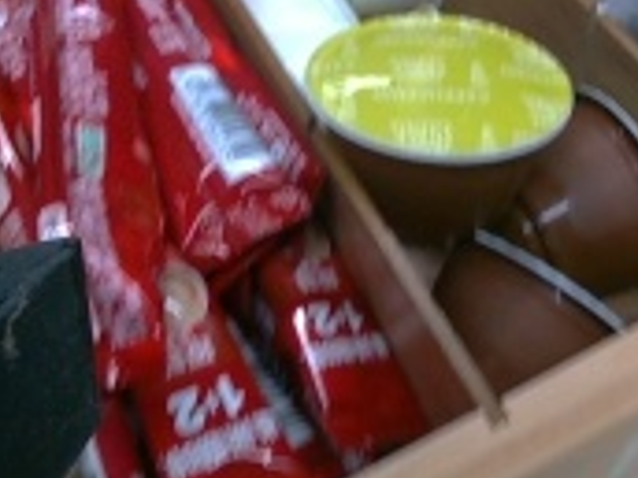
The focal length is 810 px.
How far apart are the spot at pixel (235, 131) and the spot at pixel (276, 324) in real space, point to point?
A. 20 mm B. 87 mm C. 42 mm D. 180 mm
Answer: C.
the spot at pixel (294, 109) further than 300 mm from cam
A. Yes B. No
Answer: B.
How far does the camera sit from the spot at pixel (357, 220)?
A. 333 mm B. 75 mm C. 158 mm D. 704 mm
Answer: C.
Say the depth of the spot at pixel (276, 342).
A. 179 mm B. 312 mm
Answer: A.
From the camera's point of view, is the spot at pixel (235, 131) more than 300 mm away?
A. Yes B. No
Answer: B.
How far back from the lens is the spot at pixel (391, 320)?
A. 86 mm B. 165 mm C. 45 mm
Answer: B.
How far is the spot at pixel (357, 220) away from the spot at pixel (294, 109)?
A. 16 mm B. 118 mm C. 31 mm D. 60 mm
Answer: C.
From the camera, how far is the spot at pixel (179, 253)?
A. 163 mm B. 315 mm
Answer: A.
